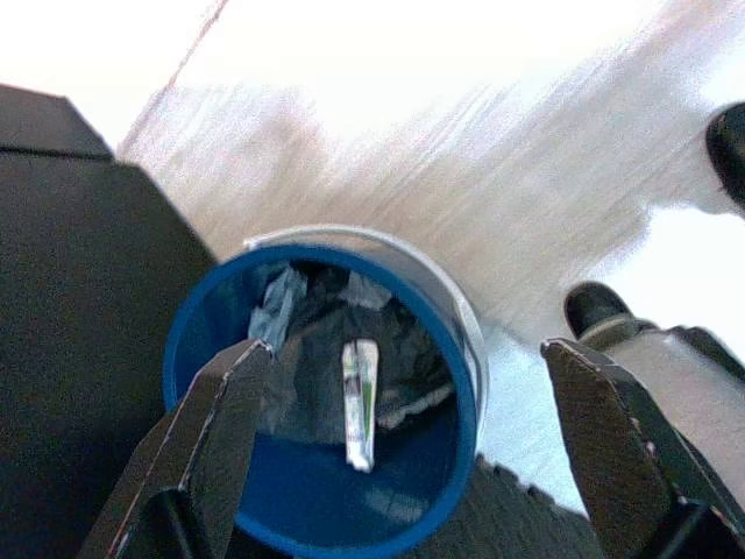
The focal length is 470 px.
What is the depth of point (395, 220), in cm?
64.8
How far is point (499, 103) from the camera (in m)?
0.592
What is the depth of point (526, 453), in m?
0.640
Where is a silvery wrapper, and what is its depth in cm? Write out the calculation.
Pixel: (359, 402)
Edges: (354, 468), (361, 338)
Apparent size = sqrt((361 - 354)^2 + (468 - 338)^2) = 130 px
True size ≈ 14.8 cm
Depth = focal length * true size / apparent size = 470 * 14.8 / 130 = 53.5 cm
